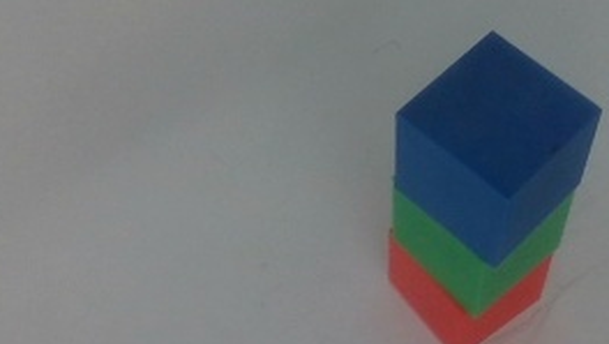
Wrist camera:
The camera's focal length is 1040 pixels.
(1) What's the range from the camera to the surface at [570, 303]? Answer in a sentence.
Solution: The picture puts the surface at [570, 303] at a depth of 47.2 centimetres.
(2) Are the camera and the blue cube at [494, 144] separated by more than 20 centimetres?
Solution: Yes
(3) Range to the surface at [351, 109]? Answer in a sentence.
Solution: From the viewpoint of this photo, the surface at [351, 109] is 54.8 centimetres away.
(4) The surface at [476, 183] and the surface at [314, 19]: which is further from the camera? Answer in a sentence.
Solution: Looking at the surface at [476, 183] and the surface at [314, 19], the one further back is the surface at [314, 19].
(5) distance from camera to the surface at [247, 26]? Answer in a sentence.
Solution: Measured from the camera, the surface at [247, 26] is 58.6 centimetres away.
